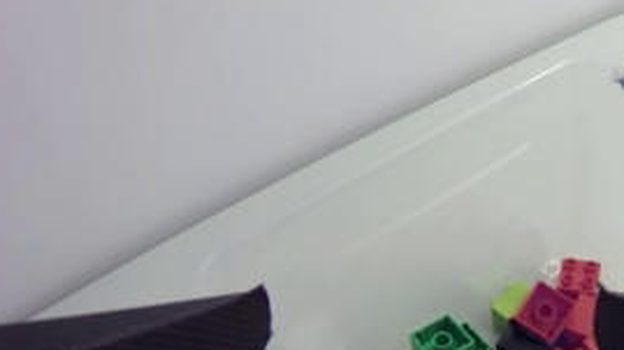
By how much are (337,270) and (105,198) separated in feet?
1.07

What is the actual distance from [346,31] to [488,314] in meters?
0.32

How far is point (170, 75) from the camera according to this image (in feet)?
1.58

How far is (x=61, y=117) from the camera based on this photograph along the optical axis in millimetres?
458

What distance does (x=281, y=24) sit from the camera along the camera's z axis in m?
0.50

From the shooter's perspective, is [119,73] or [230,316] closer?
[230,316]

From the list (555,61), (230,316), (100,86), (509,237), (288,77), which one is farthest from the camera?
(555,61)

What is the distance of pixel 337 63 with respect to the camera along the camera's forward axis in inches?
21.51

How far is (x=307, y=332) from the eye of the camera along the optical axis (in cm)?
30.0

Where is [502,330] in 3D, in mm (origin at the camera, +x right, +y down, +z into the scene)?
(134, 114, 350)

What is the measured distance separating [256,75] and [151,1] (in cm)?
13.2

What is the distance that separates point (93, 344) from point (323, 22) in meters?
0.49

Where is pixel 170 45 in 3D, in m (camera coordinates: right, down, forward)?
(-0.135, -0.118, 0.468)

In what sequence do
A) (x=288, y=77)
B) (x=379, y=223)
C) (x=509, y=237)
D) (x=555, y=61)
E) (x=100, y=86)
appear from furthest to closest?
(x=555, y=61) > (x=288, y=77) > (x=100, y=86) > (x=509, y=237) > (x=379, y=223)

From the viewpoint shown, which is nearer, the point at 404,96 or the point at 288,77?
the point at 288,77

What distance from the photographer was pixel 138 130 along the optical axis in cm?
49.8

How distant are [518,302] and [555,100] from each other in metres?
0.15

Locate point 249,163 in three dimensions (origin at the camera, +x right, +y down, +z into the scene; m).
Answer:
(-0.068, -0.012, 0.568)

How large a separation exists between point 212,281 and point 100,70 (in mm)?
286

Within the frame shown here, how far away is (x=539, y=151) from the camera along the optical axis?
0.31m

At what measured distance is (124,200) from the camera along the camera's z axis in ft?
1.74

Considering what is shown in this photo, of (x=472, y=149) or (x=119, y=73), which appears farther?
(x=119, y=73)

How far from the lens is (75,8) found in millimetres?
413
